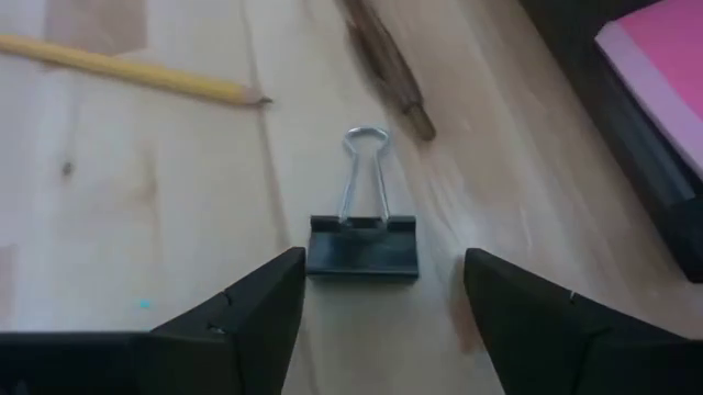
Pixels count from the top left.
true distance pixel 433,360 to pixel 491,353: 2.0 cm
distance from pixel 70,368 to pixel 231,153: 10.3 cm
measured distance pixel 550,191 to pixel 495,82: 4.6 cm
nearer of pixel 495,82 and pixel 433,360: pixel 433,360
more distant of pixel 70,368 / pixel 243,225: pixel 243,225
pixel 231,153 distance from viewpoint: 13.2 cm
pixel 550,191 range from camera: 11.9 cm
